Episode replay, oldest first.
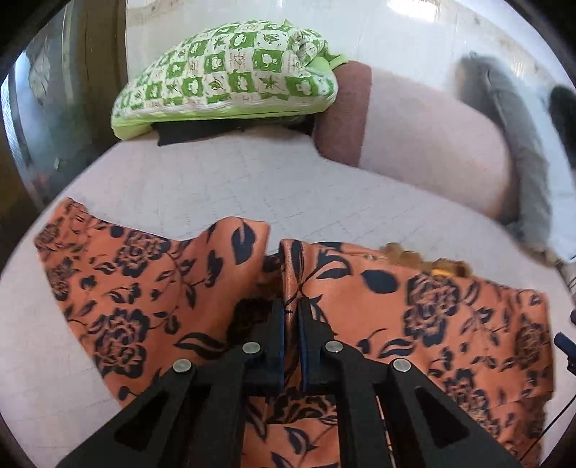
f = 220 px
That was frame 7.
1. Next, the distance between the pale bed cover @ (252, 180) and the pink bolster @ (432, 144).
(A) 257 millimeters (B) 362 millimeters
B
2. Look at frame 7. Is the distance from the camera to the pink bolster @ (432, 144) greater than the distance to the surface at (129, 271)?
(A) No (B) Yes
B
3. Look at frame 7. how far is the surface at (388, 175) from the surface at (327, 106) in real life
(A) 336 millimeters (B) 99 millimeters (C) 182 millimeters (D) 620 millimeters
C
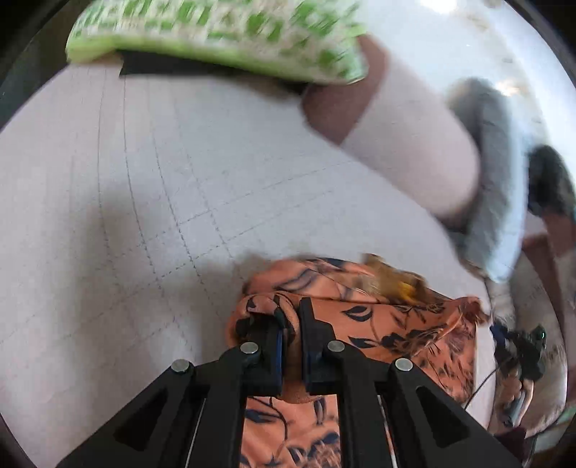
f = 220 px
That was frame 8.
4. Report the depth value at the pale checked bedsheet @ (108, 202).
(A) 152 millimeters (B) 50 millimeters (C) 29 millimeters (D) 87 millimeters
A
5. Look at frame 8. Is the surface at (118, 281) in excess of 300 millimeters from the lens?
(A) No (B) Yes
A
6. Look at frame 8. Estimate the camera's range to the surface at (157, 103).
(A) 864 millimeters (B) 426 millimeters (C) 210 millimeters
C
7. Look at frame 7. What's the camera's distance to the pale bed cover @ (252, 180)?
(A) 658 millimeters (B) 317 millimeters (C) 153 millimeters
B
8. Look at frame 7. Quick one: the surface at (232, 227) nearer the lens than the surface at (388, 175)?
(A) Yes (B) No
A
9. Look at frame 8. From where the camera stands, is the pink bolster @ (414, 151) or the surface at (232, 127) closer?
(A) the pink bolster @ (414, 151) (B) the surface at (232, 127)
B
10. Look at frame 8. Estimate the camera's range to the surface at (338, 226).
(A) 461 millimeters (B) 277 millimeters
B
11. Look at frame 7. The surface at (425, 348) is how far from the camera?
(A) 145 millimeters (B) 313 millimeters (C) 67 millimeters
A
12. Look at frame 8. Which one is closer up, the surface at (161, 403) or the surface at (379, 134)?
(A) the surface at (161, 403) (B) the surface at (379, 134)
A
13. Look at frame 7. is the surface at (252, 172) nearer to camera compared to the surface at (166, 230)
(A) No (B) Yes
A
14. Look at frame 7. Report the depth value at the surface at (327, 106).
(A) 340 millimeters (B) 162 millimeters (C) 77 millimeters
A
